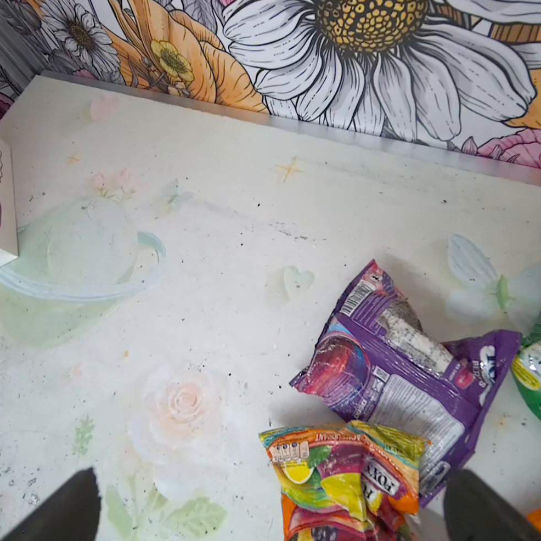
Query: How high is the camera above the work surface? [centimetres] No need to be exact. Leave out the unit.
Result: 34
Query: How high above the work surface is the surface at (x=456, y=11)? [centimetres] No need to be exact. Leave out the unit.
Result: 13
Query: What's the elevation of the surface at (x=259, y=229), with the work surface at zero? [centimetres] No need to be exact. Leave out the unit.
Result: 0
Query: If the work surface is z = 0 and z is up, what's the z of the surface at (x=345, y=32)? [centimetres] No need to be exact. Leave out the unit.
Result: 10
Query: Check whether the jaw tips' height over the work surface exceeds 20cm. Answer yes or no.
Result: Yes
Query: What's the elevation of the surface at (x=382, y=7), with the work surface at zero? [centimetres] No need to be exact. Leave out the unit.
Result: 13
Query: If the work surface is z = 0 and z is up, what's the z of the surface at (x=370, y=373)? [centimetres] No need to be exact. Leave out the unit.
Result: 3
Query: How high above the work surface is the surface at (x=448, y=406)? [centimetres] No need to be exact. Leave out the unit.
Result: 5
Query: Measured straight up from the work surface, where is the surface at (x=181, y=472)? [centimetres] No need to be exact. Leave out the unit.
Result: 0
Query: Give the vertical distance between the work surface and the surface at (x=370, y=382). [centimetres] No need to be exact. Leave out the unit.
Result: 3
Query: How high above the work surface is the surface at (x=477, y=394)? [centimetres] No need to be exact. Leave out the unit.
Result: 5
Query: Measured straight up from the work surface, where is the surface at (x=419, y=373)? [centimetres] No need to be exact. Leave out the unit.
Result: 5
